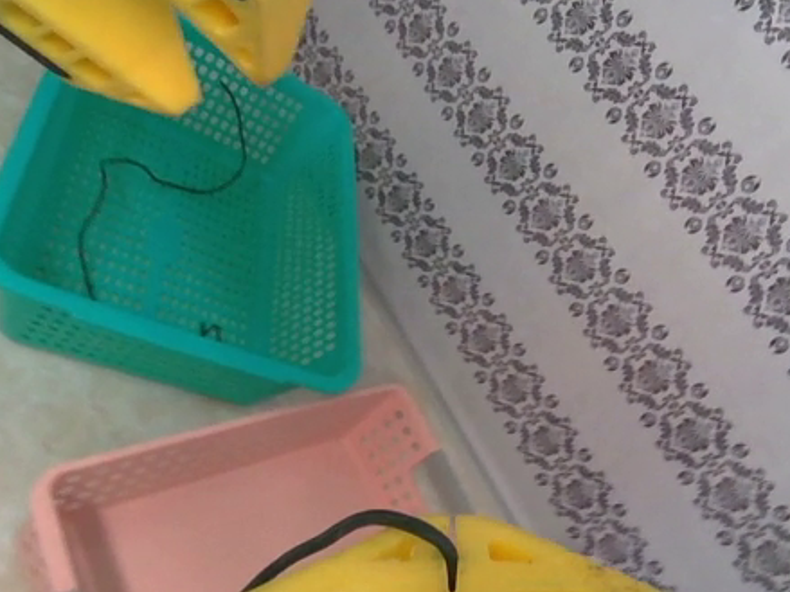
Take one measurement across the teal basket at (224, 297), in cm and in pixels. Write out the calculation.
True size: about 26.4 cm
Edges: (5, 160), (357, 259)
Apparent size = sqrt((357 - 5)^2 + (259 - 160)^2) = 366 px
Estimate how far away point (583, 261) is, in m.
0.66
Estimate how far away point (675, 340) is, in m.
0.62
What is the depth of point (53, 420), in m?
0.47
